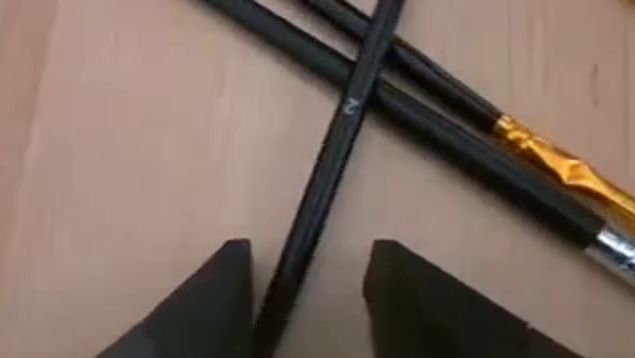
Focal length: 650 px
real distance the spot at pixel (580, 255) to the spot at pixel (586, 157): 2 centimeters
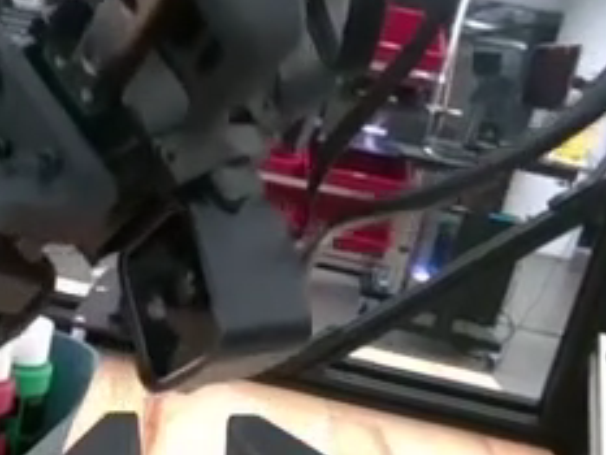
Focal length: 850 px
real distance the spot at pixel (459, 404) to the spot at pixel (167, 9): 64 centimeters
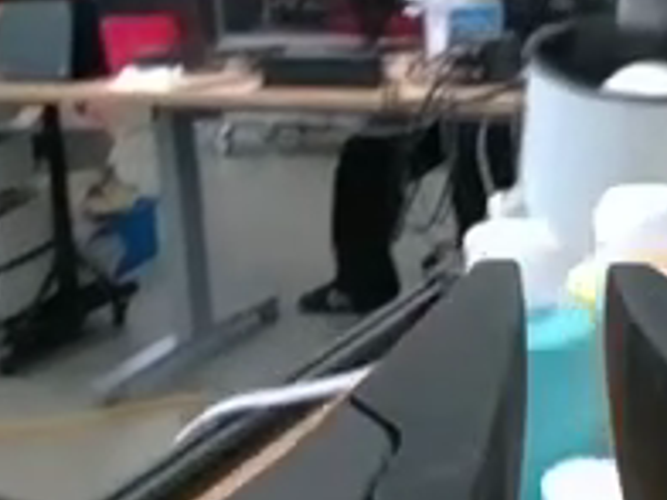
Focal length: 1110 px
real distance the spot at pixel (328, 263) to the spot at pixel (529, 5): 143 centimeters
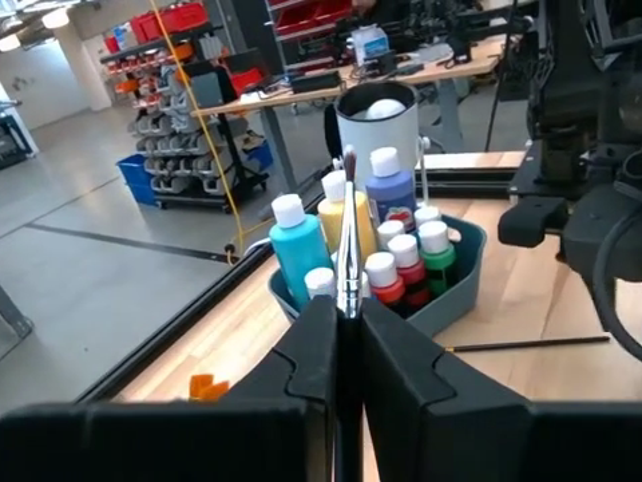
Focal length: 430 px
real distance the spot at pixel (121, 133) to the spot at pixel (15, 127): 115 centimeters
